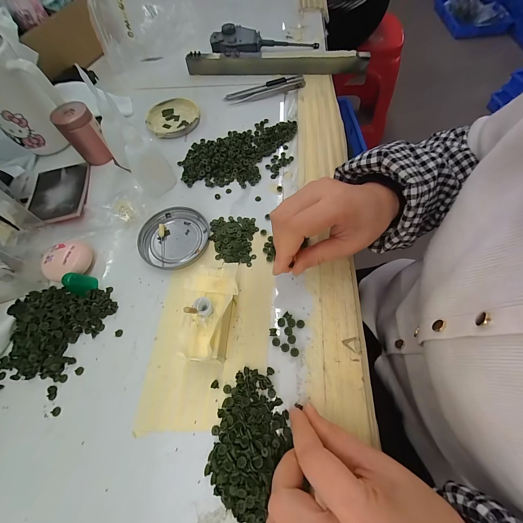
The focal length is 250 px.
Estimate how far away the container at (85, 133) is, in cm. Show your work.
Edges: (60, 105), (109, 162)
True size ≈ 10.0 cm
Size in pixels = √((109 − 60)² + (162 − 105)²) = 75 px
Depth = focal length × true size / size in pixels = 250 × 10.0 / 75 = 33.3 cm
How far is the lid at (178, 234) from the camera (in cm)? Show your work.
Edges: (137, 238), (209, 238)
True size ≈ 8.3 cm
Size in pixels = 209 − 137 = 72 px
Depth = focal length × true size / size in pixels = 250 × 8.3 / 72 = 28.8 cm
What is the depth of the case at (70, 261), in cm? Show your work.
Edges: (40, 262), (92, 262)
True size ≈ 5.6 cm
Size in pixels = 92 − 40 = 52 px
Depth = focal length × true size / size in pixels = 250 × 5.6 / 52 = 26.9 cm
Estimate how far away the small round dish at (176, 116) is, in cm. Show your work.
Edges: (145, 118), (199, 118)
True size ≈ 8.3 cm
Size in pixels = 199 − 145 = 54 px
Depth = focal length × true size / size in pixels = 250 × 8.3 / 54 = 38.4 cm
